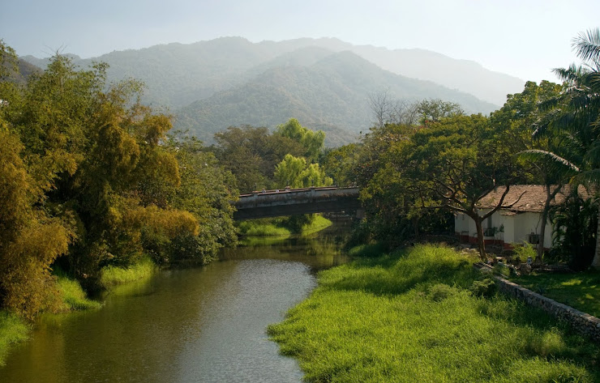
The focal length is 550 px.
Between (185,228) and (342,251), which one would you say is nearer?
(185,228)

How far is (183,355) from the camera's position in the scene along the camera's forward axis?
16.3 m

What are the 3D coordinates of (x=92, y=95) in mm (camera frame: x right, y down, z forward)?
(-8825, -4076, 23625)

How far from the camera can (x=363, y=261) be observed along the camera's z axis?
1248 inches

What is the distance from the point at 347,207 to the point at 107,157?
84.7ft

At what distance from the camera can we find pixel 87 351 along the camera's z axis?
16.8m

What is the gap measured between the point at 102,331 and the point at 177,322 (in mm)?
2608

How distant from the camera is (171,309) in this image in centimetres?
2225

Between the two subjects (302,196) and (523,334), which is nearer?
(523,334)

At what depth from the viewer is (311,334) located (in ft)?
56.4

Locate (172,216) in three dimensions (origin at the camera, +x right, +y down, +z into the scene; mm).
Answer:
(-5447, 1072, 23656)

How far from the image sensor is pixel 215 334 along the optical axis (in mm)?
18547

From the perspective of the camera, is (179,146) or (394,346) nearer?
(394,346)

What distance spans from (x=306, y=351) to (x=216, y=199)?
865 inches

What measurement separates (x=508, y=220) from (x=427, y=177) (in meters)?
6.46

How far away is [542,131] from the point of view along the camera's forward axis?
21172mm

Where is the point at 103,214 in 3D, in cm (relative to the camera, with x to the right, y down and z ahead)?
(-778, 90, 2194)

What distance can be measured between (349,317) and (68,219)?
10.9 meters

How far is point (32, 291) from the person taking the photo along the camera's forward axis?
17.2 m

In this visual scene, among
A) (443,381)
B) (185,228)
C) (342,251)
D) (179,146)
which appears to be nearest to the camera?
(443,381)

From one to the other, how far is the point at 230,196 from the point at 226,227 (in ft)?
7.82

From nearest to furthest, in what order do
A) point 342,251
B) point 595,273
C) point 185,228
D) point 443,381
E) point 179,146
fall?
point 443,381 → point 595,273 → point 185,228 → point 179,146 → point 342,251

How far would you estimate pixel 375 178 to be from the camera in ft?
106
